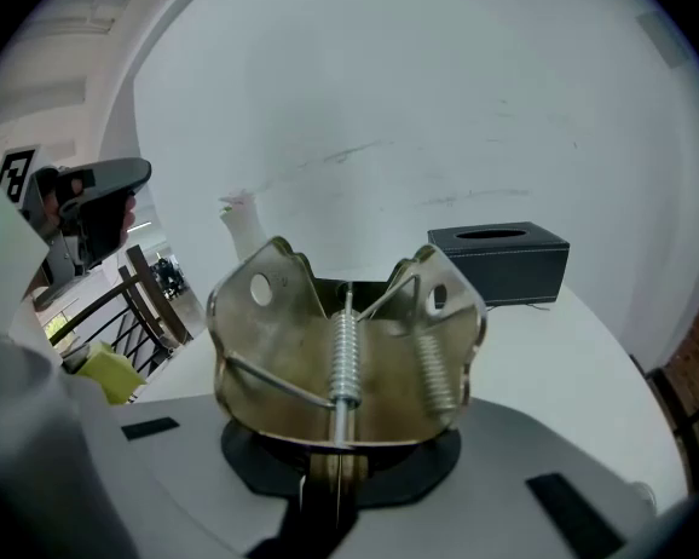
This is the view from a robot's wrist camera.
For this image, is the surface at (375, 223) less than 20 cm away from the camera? No
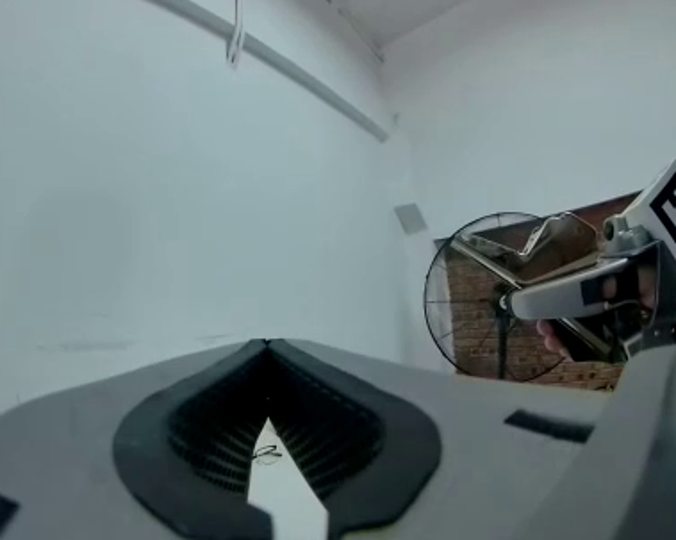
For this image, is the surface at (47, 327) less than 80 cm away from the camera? Yes
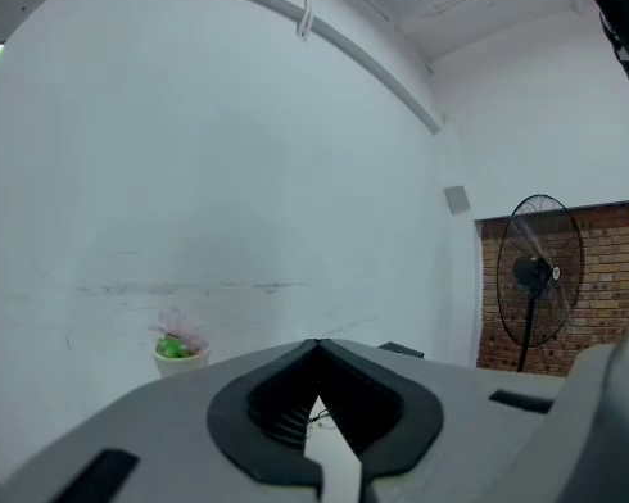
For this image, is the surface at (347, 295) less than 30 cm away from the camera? No
